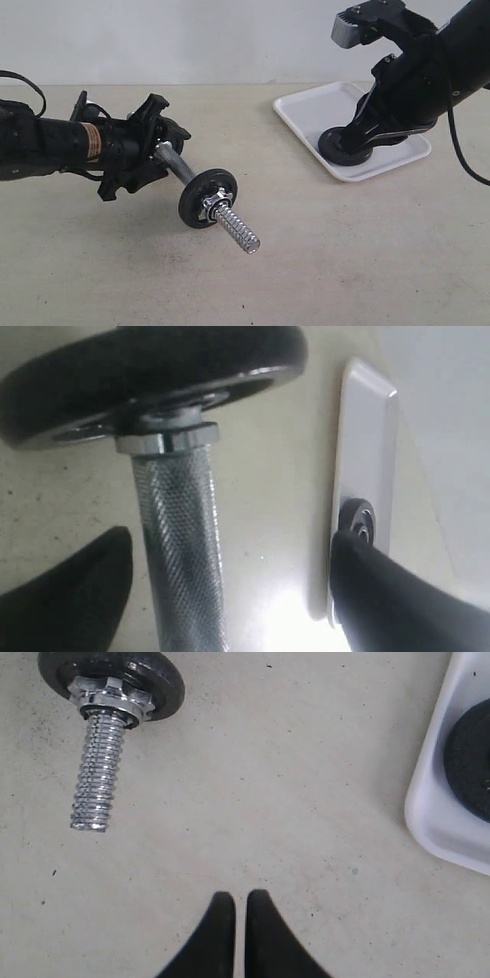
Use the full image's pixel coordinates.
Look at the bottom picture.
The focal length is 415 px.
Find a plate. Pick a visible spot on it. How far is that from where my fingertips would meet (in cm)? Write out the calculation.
Where the fingertips would meet: pixel (240, 919), depth ~ 12.0 cm
Plate: pixel (486, 760), depth ~ 28.0 cm
Forward = object depth - fingertip depth = 28.0 - 12.0 = 16.0 cm
Right of the fingertips ~ 16.3 cm
Down from the fingertips ~ -6.4 cm
Distance = sqrt(forward**2 + right**2 + down**2) = sqrt(16.0**2 + 16.3**2 + (-6.4)**2) = 23.7 cm
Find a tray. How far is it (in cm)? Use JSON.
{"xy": [434, 819], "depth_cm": 28.9}
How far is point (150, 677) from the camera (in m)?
0.239
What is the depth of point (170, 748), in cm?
31.8
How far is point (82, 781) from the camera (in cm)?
24.9
